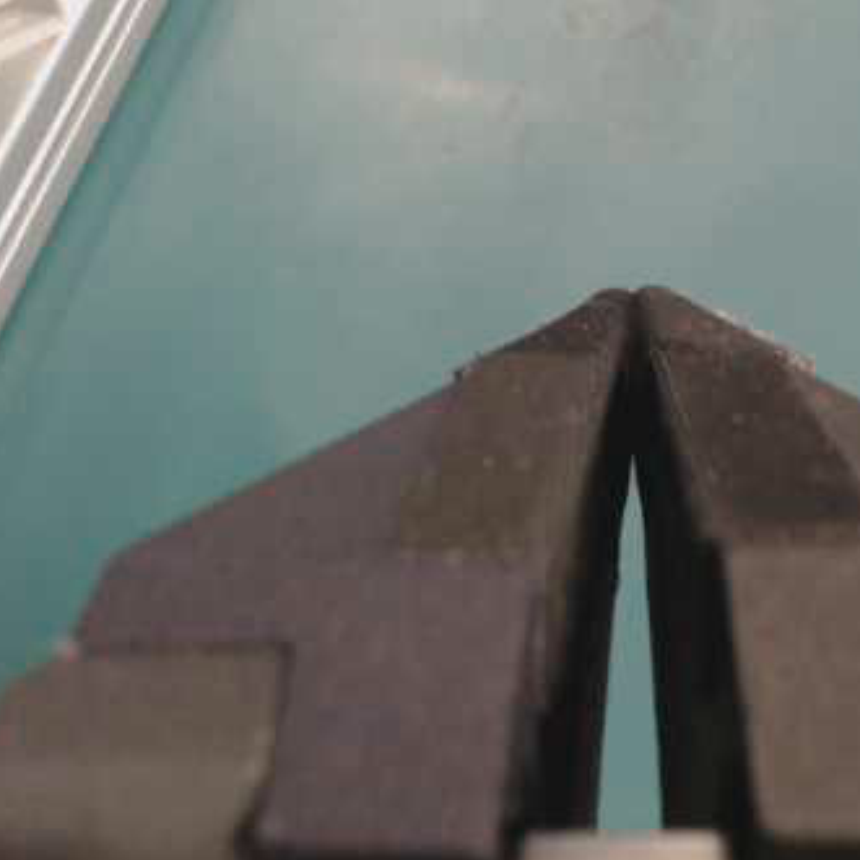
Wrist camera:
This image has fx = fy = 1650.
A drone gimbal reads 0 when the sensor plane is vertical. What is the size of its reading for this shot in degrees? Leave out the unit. 64
